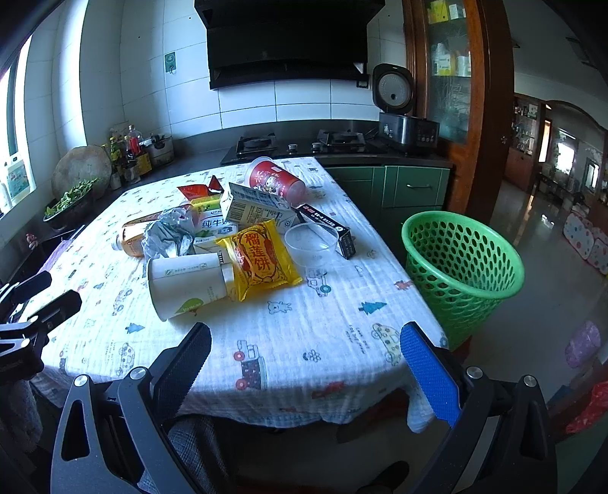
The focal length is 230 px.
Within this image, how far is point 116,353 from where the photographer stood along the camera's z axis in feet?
0.639

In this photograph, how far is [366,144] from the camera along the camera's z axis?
3.593ft

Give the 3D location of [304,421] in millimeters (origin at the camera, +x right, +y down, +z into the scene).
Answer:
(1, 206, 244)

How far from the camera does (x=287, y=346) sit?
0.706ft

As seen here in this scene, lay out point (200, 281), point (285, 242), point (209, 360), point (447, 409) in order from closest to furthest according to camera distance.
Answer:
point (447, 409) → point (209, 360) → point (200, 281) → point (285, 242)

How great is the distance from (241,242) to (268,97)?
124.3 cm

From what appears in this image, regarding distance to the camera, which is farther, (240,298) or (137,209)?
(137,209)

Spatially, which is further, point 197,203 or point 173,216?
point 197,203

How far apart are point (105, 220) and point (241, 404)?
69.4 centimetres

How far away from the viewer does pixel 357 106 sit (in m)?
1.199

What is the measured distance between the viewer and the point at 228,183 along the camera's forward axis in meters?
0.344

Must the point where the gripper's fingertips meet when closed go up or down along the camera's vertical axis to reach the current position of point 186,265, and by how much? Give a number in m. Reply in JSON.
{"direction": "up", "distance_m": 0.029}

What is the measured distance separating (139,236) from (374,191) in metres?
0.940

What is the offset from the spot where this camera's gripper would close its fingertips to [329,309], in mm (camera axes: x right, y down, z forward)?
(28, 19, 120)

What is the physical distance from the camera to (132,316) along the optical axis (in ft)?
0.791

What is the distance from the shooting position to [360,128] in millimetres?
1276

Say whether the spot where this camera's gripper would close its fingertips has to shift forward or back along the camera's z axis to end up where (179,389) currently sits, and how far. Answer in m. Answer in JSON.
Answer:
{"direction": "back", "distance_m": 0.057}

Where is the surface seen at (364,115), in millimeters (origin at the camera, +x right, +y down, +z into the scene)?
(390, -902, 1240)

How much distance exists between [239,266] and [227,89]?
130.0 centimetres

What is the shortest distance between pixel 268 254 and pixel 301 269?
5.0 cm

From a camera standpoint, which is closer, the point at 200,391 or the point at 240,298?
the point at 200,391

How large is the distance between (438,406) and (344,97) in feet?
4.975

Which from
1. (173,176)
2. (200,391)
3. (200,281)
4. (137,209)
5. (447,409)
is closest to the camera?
(447,409)

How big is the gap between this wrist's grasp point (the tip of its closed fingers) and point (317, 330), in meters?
0.107

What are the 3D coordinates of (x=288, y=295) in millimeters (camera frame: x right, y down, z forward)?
(-17, 42, 271)

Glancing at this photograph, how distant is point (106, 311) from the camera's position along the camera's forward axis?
24.5 centimetres

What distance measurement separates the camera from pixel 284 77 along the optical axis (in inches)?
39.65
